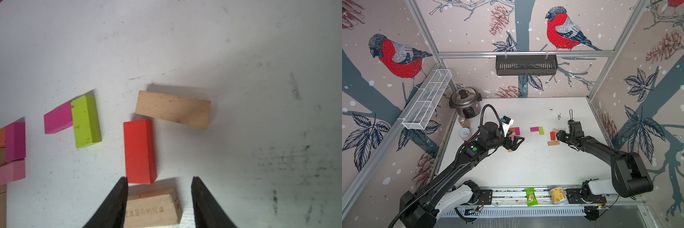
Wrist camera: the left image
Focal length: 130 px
| the plain wood block at pixel (172, 109) end-to-end length (inches) | 3 |
